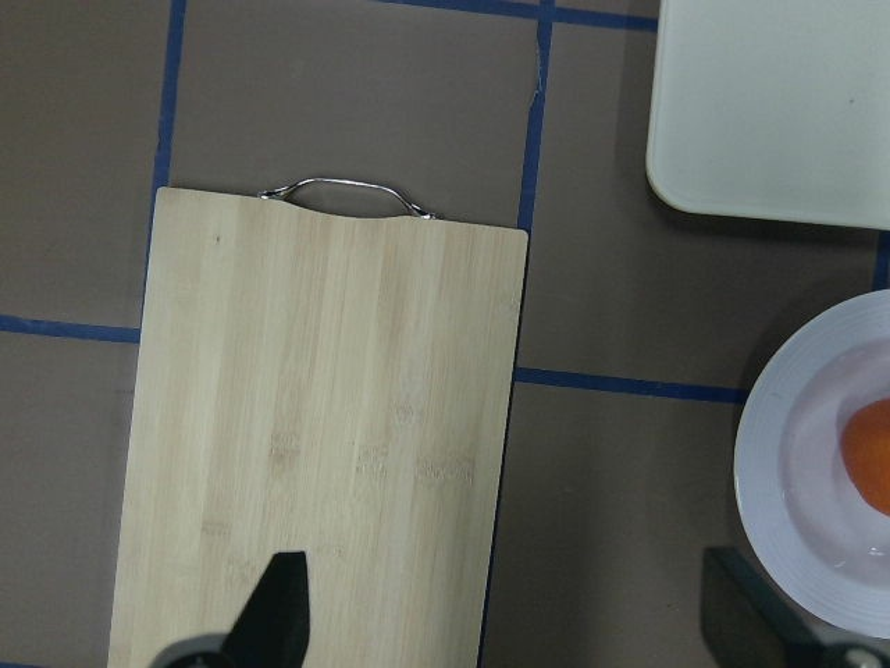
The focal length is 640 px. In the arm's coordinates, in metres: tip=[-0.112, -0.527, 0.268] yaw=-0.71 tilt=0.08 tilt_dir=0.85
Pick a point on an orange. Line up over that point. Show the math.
Orange: pixel (867, 432)
Spot straight below the gripper: (468, 412)
Offset right in the image ≈ 0.247 m
Offset up in the image ≈ -0.012 m
Image right, in the arm's axes = (cos(yaw), sin(yaw)) = (cos(-0.71), sin(-0.71)) = (0.758, -0.652)
Image up, in the arm's axes = (-sin(yaw), cos(yaw)) = (0.652, 0.758)
Move = offset right × image right + offset up × image up = 0.247 × (0.758, -0.652) + (-0.012) × (0.652, 0.758) = (0.179, -0.170) m
Goal = tip + move = (-0.112, -0.527) + (0.179, -0.170) = (0.067, -0.697) m
Length of the move = √(0.179² + (-0.170)²) = 0.247 m
Lined up before the move (within 0.02 m)? 0.247 ≥ 0.02, so no
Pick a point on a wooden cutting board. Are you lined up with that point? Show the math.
Wooden cutting board: pixel (326, 355)
Spot straight below the gripper: (468, 412)
Offset right in the image ≈ -0.091 m
Offset up in the image ≈ 0.038 m
Image right, in the arm's axes = (cos(yaw), sin(yaw)) = (cos(-0.71), sin(-0.71)) = (0.758, -0.652)
Image up, in the arm's axes = (-sin(yaw), cos(yaw)) = (0.652, 0.758)
Move = offset right × image right + offset up × image up = -0.091 × (0.758, -0.652) + 0.038 × (0.652, 0.758) = (-0.044, 0.088) m
Goal = tip + move = (-0.112, -0.527) + (-0.044, 0.088) = (-0.156, -0.439) m
Length of the move = √((-0.044)² + 0.088²) = 0.098 m
Lined up (within 0.02 m)? 0.098 ≥ 0.02, so no
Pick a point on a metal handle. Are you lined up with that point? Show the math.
Metal handle: pixel (285, 191)
Spot straight below the gripper: (468, 412)
Offset right in the image ≈ -0.117 m
Offset up in the image ≈ 0.145 m
Image right, in the arm's axes = (cos(yaw), sin(yaw)) = (cos(-0.71), sin(-0.71)) = (0.758, -0.652)
Image up, in the arm's axes = (-sin(yaw), cos(yaw)) = (0.652, 0.758)
Move = offset right × image right + offset up × image up = -0.117 × (0.758, -0.652) + 0.145 × (0.652, 0.758) = (0.006, 0.186) m
Goal = tip + move = (-0.112, -0.527) + (0.006, 0.186) = (-0.106, -0.341) m
Length of the move = √(0.006² + 0.186²) = 0.186 m
Lined up (within 0.02 m)? 0.186 ≥ 0.02, so no
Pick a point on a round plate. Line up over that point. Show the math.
Round plate: pixel (816, 536)
Spot straight below the gripper: (468, 412)
Offset right in the image ≈ 0.224 m
Offset up in the image ≈ -0.081 m
Image right, in the arm's axes = (cos(yaw), sin(yaw)) = (cos(-0.71), sin(-0.71)) = (0.758, -0.652)
Image up, in the arm's axes = (-sin(yaw), cos(yaw)) = (0.652, 0.758)
Move = offset right × image right + offset up × image up = 0.224 × (0.758, -0.652) + (-0.081) × (0.652, 0.758) = (0.117, -0.207) m
Goal = tip + move = (-0.112, -0.527) + (0.117, -0.207) = (0.005, -0.734) m
Length of the move = √(0.117² + (-0.207)²) = 0.238 m
Lined up before the move (within 0.02 m)? 0.238 ≥ 0.02, so no
